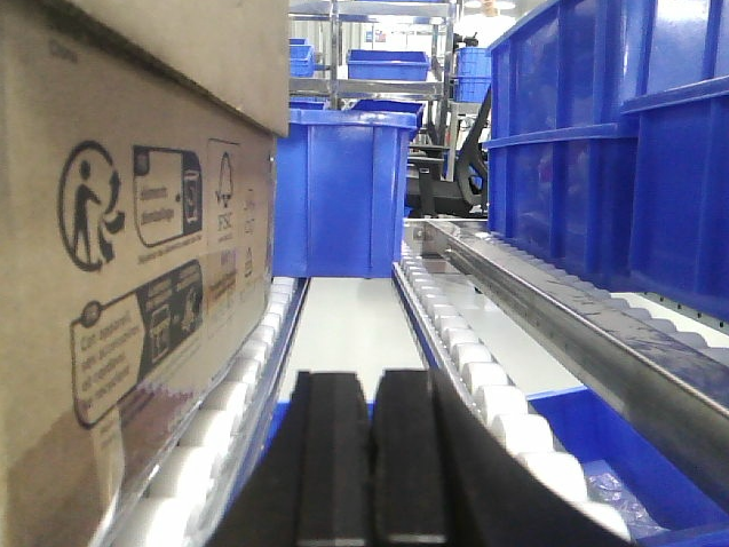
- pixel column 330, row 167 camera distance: 0.593 m.
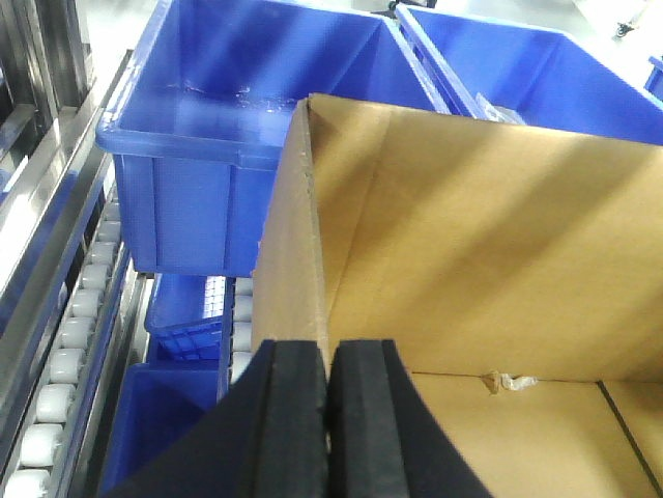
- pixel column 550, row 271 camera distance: 0.360 m.
